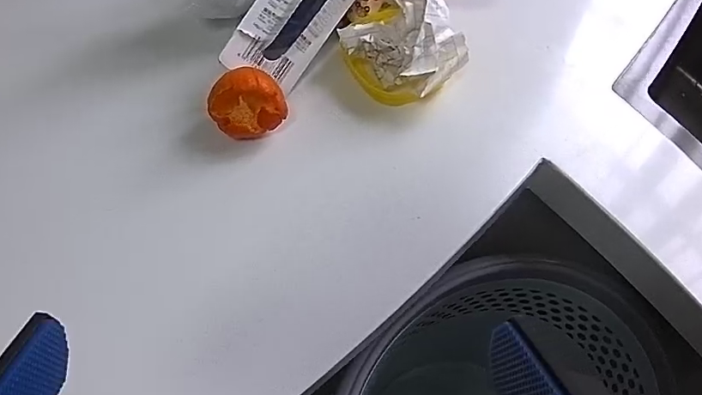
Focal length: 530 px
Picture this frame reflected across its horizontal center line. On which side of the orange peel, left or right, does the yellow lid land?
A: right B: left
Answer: A
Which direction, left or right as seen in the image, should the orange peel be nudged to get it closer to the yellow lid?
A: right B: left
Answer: A
